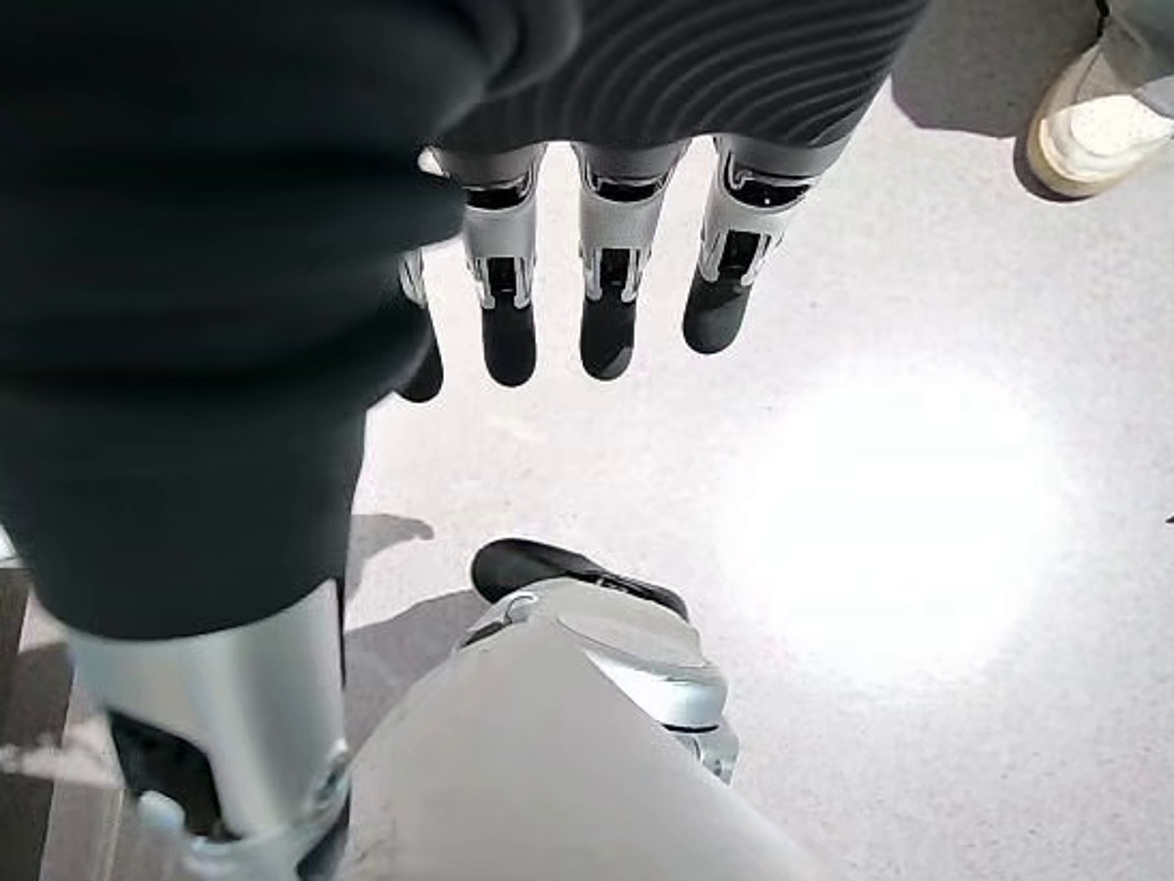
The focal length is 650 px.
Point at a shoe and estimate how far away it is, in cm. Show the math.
Pixel: (1093, 129)
Edge pixels: (1048, 92), (1131, 170)
Apparent size = sqrt((1131 - 1048)**2 + (170 - 92)**2) = 114 px
Physical size ~ 9.0 cm
Distance = focal length * physical size / apparent size = 650 * 9.0 / 114 = 51.3 cm
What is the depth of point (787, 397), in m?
0.569
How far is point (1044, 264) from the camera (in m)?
0.537
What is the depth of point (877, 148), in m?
0.576
